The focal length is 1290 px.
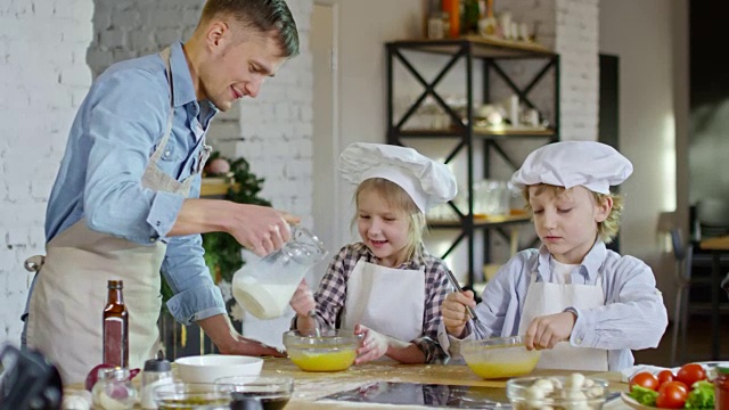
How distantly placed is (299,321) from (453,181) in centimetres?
57

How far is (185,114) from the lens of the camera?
2.94 metres

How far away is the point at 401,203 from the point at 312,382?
2.55 feet

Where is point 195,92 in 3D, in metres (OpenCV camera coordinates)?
(-0.39, -0.26, 2.94)

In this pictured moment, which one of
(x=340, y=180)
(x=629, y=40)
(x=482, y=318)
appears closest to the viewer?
(x=482, y=318)

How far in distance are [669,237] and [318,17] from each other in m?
5.31

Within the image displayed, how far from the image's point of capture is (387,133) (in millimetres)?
7578

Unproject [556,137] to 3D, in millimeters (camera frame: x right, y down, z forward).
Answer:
(1279, -452, 8586)

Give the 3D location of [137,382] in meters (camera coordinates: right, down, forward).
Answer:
(-0.49, 0.38, 2.75)

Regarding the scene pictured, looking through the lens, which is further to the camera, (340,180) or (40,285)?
(340,180)

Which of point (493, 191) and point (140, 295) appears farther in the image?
point (493, 191)

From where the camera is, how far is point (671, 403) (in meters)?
2.24

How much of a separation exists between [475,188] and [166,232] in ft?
18.2

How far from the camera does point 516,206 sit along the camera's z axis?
8.86 meters

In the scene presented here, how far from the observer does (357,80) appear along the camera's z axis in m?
7.24

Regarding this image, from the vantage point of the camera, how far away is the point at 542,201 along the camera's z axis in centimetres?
329

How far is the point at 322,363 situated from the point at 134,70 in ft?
2.59

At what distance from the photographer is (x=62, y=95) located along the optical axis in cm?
437

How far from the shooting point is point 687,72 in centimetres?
1105

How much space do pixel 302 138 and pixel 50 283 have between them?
138 inches

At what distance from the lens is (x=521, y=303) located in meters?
3.33

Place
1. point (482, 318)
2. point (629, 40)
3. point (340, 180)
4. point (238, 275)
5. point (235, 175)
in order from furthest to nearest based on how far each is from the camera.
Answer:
point (629, 40) > point (340, 180) > point (235, 175) > point (482, 318) > point (238, 275)

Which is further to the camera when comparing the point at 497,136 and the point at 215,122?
the point at 497,136
